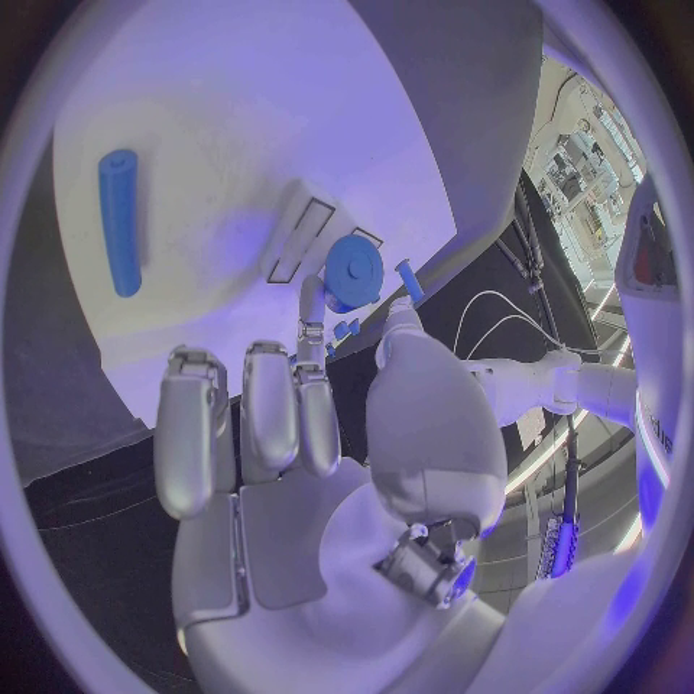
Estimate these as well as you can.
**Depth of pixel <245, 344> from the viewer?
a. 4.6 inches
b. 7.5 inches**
b. 7.5 inches

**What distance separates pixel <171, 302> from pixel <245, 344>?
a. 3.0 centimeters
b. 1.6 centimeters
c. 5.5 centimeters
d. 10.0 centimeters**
d. 10.0 centimeters

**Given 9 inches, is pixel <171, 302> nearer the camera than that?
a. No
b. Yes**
b. Yes

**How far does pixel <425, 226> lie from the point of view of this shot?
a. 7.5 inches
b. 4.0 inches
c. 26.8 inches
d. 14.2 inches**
a. 7.5 inches

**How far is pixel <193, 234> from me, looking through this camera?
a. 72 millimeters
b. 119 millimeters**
a. 72 millimeters

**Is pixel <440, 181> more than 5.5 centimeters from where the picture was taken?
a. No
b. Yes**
b. Yes

